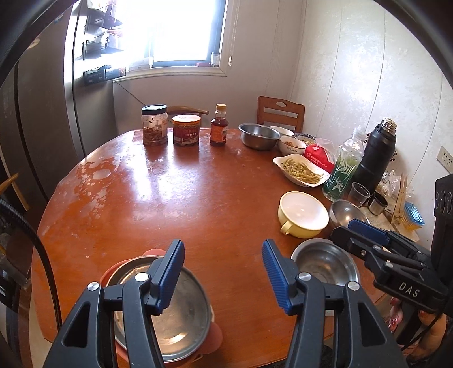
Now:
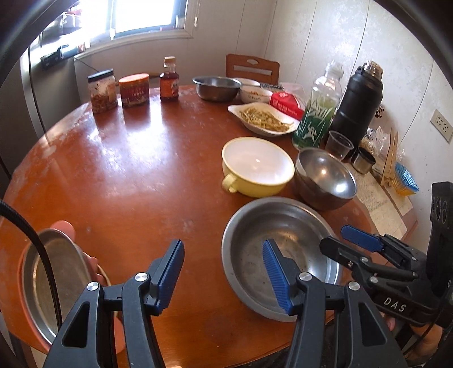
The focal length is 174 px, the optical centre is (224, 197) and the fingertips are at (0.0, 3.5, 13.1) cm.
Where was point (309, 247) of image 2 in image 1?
[337, 272]
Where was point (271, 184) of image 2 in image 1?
[313, 228]
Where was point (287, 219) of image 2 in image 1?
[323, 253]
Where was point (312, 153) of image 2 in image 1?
[340, 203]
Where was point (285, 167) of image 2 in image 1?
[322, 215]
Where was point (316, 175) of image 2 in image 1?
[342, 221]
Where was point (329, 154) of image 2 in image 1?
[352, 204]
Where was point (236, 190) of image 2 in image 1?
[288, 233]
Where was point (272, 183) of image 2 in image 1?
[314, 228]
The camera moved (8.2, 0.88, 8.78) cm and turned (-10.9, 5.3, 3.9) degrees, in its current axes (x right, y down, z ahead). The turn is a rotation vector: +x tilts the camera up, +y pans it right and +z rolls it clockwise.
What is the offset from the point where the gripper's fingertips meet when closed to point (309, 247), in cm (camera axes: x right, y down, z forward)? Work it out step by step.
Same point in image 1: (337, 272)
Lens distortion: too large to triangulate
Depth ≈ 21.2 cm
Right of the camera ≈ 11.6 cm
Down from the camera ≈ 6.8 cm
Offset = (right, down, depth) - fingertips = (11.6, 6.8, 21.2) - (0.0, 3.5, 13.1) = (11.6, 3.3, 8.1) cm
Would closing now pinch that exact spot? no
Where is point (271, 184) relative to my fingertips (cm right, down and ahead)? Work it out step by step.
Same point in image 1: (313, 228)
Lens distortion: too large to triangulate
Depth ≈ 22.3 cm
Right of the camera ≈ 6.1 cm
Down from the camera ≈ -1.8 cm
Offset = (right, down, depth) - fingertips = (6.1, -1.8, 22.3) - (0.0, 3.5, 13.1) = (6.1, -5.3, 9.2) cm
Would closing now pinch that exact spot? no
